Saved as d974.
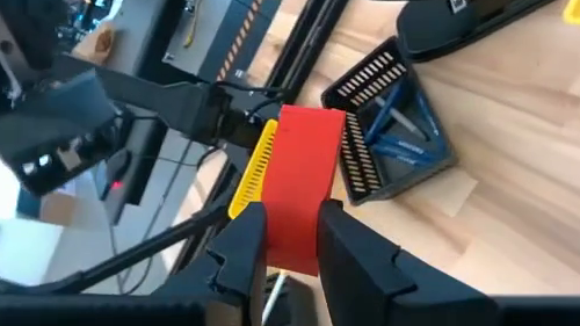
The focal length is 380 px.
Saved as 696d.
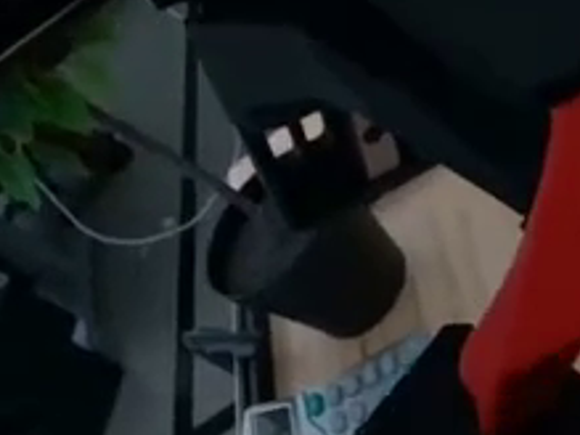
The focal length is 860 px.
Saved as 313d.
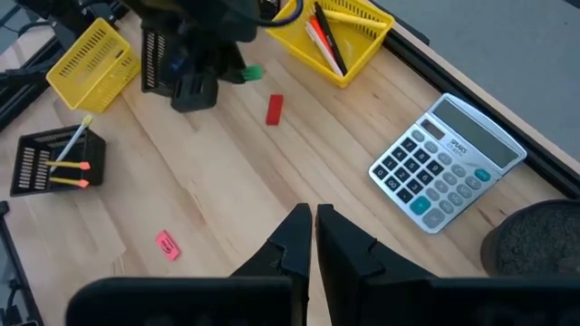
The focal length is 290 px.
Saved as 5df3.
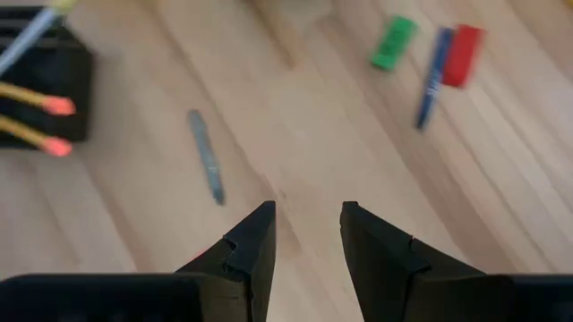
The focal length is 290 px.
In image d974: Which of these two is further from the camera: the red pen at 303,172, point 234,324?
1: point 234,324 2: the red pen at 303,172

2

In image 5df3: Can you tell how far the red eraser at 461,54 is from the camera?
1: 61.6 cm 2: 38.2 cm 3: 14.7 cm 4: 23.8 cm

4

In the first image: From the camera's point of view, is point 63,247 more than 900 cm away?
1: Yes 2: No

2

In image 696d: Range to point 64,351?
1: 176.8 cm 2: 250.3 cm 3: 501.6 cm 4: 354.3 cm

2

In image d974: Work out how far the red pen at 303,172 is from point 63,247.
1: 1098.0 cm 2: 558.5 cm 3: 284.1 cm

2

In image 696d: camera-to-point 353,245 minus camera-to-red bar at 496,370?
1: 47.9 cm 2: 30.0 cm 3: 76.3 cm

1

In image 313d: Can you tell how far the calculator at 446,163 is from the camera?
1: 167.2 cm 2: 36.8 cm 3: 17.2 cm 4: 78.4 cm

2

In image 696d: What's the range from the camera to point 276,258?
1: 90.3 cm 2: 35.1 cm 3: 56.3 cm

3

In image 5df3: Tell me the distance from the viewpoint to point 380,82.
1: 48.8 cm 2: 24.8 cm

2

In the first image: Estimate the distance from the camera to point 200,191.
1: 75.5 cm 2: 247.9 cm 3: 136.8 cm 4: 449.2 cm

1

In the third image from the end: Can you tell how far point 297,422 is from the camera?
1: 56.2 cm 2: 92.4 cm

1

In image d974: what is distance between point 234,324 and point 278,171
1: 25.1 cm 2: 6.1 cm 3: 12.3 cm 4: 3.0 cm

2

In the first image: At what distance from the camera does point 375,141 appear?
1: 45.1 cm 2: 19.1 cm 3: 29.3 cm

1

